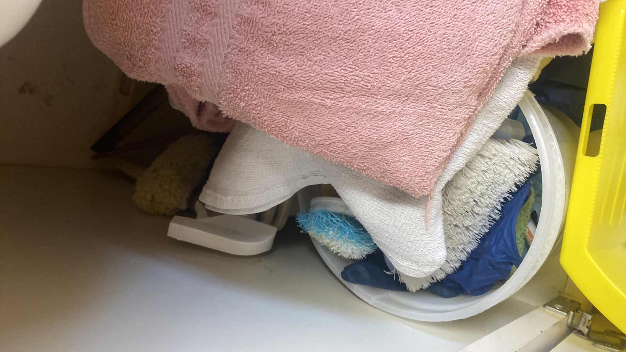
Input: Of the cleaning supply container at 538,252 and the scrub brush at 171,175, which is a longer way from the camera? Use a full sentence.
Output: For the cleaning supply container at 538,252 versus the scrub brush at 171,175, the deeper object is the scrub brush.
Input: Between the scrub brush at 171,175 and the white terry cloth towel at 370,201, how far is it (centimetres)? No need to be exact. Use a full sentence.
Output: The real-world distance between the white terry cloth towel at 370,201 and the scrub brush at 171,175 is approximately 30 centimetres.
Input: Determine the physical width of the cleaning supply container at 538,252. Measure in centimetres. No need to be exact. Use a full sentence.
Output: The cleaning supply container at 538,252 has a width of 22 centimetres.
Input: how far away is the white terry cloth towel at 370,201 from the camera in this shot
Measure in centimetres. No need to be exact. Use a full sentence.
Output: Relative to the camera, the white terry cloth towel at 370,201 sits at a depth of 48 centimetres.
